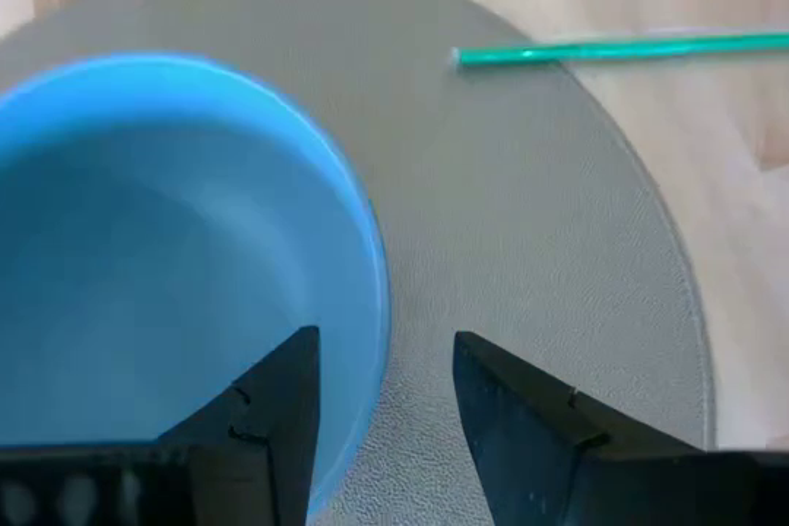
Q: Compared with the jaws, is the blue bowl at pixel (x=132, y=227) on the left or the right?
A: Left.
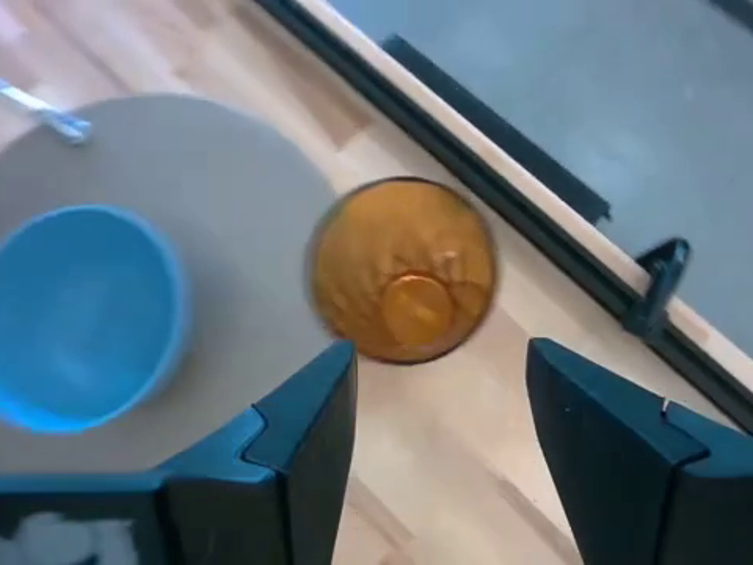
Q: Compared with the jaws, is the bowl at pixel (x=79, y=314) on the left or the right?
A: Left.
